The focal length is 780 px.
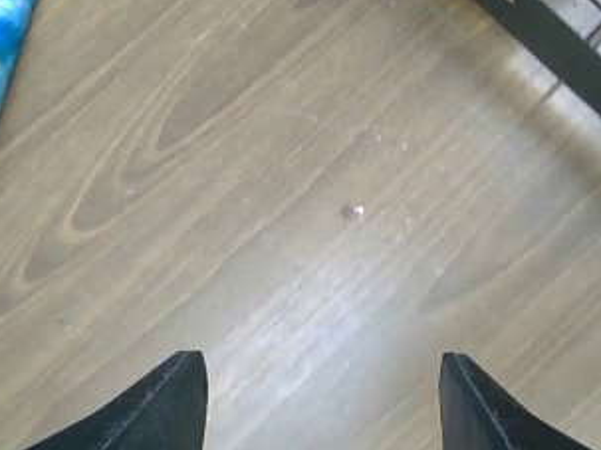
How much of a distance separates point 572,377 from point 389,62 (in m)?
0.169

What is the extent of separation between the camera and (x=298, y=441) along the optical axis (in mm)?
357

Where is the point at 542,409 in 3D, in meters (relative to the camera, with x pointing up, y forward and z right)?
(-0.083, 0.340, 0.109)

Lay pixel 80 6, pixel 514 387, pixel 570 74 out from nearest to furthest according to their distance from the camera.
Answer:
pixel 570 74
pixel 514 387
pixel 80 6

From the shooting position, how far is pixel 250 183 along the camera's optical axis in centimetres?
37.6

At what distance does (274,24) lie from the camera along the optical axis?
0.383 meters

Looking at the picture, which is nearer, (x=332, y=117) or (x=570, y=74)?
(x=570, y=74)

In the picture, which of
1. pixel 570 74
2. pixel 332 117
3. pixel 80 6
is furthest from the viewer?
pixel 80 6

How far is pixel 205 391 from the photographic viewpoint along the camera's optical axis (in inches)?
5.92

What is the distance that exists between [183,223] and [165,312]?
44mm

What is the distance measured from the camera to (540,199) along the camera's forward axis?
351 millimetres

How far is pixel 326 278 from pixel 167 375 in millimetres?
238

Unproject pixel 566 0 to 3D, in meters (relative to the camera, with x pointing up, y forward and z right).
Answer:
(0.104, 0.357, 0.123)

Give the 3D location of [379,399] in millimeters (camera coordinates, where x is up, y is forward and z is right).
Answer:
(-81, 353, 37)

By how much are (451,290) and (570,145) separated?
0.282 feet

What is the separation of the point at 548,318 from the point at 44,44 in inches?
11.05

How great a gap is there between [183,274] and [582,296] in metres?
0.186

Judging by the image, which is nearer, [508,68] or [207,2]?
[508,68]

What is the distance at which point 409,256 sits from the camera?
0.358m

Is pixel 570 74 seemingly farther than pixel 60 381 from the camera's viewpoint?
No

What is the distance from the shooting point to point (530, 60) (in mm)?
359

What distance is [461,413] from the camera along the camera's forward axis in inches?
4.61

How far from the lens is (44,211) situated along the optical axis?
39.3 cm
